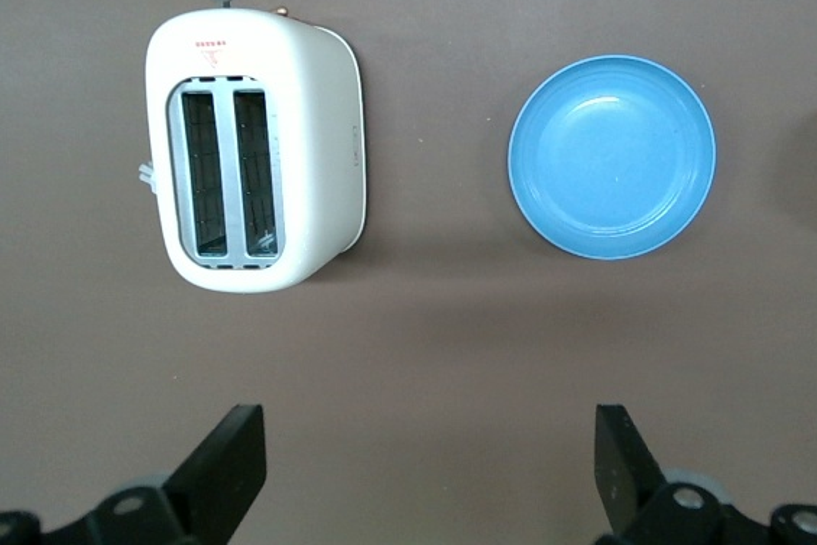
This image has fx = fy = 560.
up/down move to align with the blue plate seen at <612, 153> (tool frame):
8 centimetres up
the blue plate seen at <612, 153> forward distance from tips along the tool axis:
40 centimetres
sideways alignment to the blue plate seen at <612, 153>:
15 centimetres right
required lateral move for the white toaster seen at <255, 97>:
Left
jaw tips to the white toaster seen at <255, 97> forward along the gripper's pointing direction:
29 centimetres
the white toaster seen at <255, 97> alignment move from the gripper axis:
16 centimetres left and 12 centimetres up
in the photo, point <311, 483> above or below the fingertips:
Below
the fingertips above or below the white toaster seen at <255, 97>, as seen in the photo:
Below
